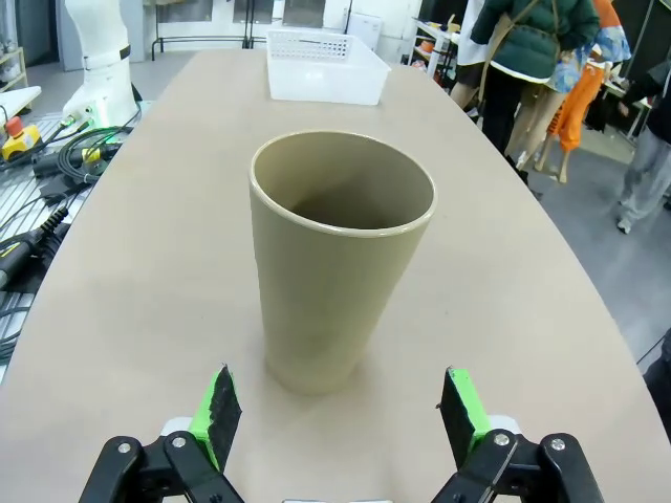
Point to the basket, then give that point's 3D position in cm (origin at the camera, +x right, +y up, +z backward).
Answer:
(321, 69), at (-2.6, 32.2, -57.1)

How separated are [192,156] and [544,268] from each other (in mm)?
449

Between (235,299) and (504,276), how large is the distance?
10.64 inches

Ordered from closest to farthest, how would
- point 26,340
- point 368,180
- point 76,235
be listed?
point 368,180, point 26,340, point 76,235

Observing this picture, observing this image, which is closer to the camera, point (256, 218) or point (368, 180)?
point (256, 218)

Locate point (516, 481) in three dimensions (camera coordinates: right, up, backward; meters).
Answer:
(0.050, -0.060, -0.085)

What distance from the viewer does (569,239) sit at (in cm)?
199.6

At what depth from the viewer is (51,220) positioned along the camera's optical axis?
46.6 cm

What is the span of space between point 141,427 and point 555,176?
9.974ft

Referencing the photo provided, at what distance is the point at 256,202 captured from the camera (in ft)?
0.50

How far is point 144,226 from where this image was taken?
34.5 centimetres

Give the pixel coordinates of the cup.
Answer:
(341, 262)

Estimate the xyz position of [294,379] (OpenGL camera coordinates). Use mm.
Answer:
(-29, -76, -242)

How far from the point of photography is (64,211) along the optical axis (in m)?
0.48

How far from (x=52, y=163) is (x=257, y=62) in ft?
1.63

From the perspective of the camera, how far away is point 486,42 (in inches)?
65.16

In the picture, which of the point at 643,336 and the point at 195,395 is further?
the point at 643,336

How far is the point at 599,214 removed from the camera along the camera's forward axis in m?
2.31

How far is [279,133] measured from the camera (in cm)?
51.7
